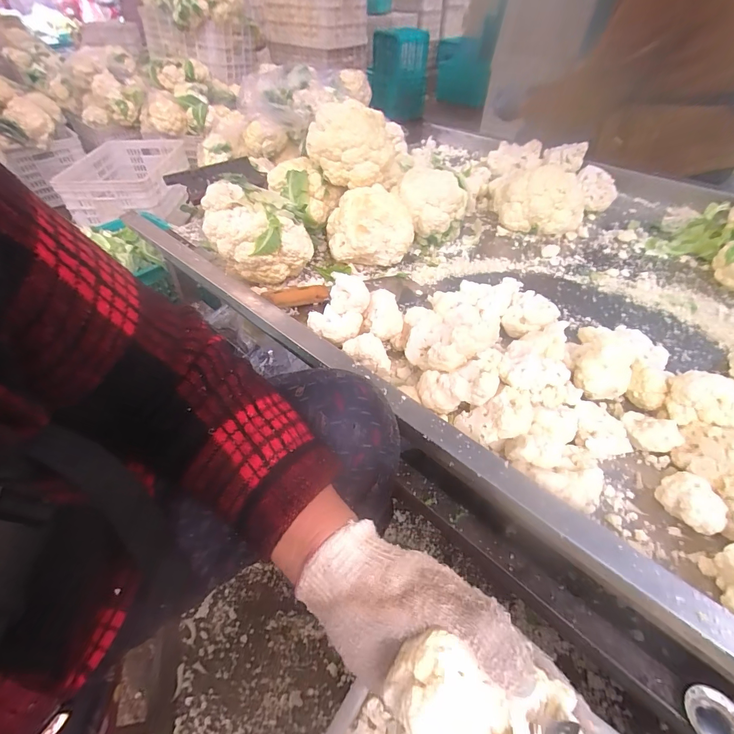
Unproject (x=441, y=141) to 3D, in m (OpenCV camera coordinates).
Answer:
(0.248, -0.755, 1.247)

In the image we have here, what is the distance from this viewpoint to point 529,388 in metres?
0.475

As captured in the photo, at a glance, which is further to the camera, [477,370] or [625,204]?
[625,204]

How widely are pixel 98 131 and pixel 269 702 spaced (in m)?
2.307

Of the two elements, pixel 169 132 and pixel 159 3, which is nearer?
pixel 169 132

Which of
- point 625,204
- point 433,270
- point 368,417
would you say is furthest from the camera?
point 625,204

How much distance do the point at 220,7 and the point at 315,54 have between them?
1.535 ft

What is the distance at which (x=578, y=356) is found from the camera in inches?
20.56

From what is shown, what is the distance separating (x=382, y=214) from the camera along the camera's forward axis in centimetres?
66.7

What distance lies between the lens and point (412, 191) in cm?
74.5

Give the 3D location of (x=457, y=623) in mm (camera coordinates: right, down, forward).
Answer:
(48, 137, 199)

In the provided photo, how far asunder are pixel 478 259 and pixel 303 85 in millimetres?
1109

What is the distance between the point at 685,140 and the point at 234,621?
146.7 cm

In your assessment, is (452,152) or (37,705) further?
(452,152)

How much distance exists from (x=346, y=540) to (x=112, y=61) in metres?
2.577

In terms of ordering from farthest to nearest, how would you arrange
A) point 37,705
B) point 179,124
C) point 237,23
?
1. point 237,23
2. point 179,124
3. point 37,705

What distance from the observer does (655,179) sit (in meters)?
0.941

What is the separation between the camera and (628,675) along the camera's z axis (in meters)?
0.421

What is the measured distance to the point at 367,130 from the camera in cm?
68.0

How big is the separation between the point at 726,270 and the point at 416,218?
58.8cm

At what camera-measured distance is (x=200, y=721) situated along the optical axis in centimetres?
56.5

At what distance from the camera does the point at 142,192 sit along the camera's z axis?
1.394 m

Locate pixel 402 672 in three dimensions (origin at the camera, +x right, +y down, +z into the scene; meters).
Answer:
(0.020, 0.170, 0.206)
